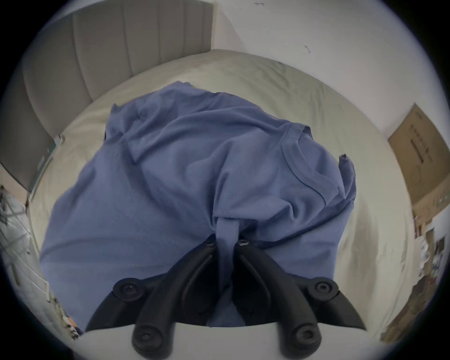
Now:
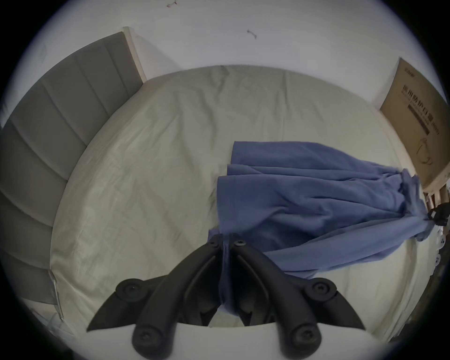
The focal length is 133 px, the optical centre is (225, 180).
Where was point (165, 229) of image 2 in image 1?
[273, 99]
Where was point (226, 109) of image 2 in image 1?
[293, 81]
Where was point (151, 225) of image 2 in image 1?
[262, 95]
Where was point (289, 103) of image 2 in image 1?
[327, 96]
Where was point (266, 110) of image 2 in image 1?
[315, 92]
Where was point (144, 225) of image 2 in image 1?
[257, 93]
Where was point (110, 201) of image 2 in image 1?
[218, 79]
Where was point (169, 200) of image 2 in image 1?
[273, 92]
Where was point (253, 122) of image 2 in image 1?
[309, 92]
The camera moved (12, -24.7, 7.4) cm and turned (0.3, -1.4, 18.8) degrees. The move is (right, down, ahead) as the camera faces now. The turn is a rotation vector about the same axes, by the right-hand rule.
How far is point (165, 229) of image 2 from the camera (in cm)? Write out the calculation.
Match in image 1: (273, 99)
Lens distortion: too large to triangulate
Estimated depth ≈ 15.0 cm
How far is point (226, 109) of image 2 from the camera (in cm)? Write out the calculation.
Match in image 1: (293, 81)
Lens distortion: too large to triangulate
Estimated depth ≈ 25.8 cm
